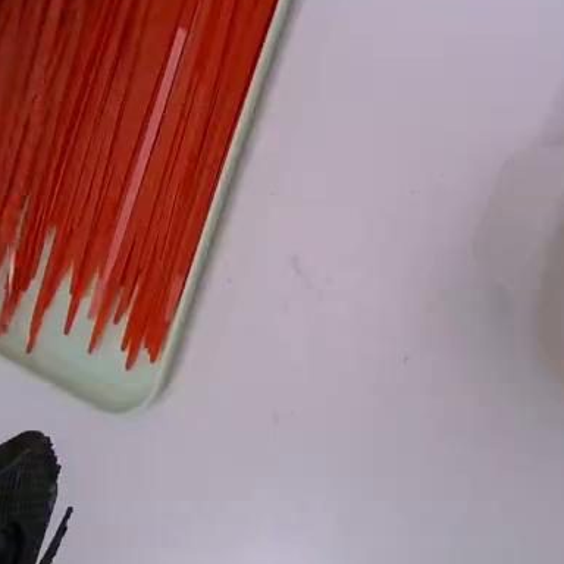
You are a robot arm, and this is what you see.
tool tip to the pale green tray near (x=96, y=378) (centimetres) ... 29
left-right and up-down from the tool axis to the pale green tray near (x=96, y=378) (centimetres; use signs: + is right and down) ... -14, 15
